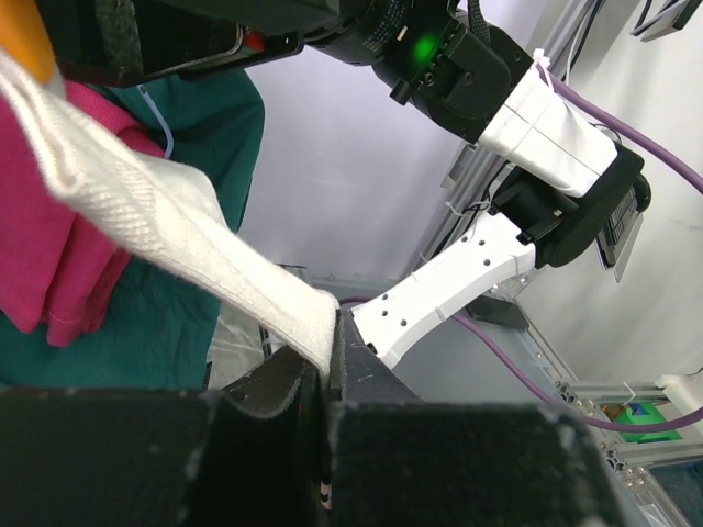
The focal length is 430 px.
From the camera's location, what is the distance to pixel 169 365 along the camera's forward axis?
36.8cm

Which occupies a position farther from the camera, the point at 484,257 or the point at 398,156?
the point at 398,156

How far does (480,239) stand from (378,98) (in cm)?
29.5

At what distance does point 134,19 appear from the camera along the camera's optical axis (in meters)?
0.131

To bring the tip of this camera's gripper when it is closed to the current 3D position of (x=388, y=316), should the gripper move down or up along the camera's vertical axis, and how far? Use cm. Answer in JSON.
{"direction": "down", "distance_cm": 3.2}

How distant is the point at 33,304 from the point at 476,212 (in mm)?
608

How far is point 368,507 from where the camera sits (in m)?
0.028

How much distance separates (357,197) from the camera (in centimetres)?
70.1

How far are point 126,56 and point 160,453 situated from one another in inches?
5.45

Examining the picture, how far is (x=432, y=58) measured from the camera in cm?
21.4

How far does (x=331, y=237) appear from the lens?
73.6 cm

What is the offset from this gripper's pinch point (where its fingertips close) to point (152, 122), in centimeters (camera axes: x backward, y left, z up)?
(-13.8, 12.7, 11.5)

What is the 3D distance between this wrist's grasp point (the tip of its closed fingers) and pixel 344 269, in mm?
641

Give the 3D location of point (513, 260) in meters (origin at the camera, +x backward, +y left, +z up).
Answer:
(-0.411, -0.157, 0.005)

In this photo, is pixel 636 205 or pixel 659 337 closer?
pixel 636 205

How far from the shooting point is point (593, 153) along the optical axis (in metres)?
0.352

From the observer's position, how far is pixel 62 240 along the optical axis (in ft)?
1.022

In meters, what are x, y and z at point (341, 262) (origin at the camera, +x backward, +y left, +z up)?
(-0.779, 0.016, 0.006)

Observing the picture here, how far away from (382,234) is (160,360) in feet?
1.547

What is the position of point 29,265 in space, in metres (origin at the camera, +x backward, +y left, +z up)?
(-0.328, 0.247, 0.001)

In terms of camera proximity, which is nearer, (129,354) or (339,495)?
(339,495)

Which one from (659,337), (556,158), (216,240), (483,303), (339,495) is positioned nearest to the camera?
(339,495)

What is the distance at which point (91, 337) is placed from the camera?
0.445 meters

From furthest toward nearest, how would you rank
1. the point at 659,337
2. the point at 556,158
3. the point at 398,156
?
the point at 659,337, the point at 398,156, the point at 556,158

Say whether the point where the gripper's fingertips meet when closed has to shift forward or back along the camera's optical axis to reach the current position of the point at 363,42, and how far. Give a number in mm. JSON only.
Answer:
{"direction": "forward", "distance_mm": 49}

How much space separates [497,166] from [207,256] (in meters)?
0.670

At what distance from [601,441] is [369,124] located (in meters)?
0.621
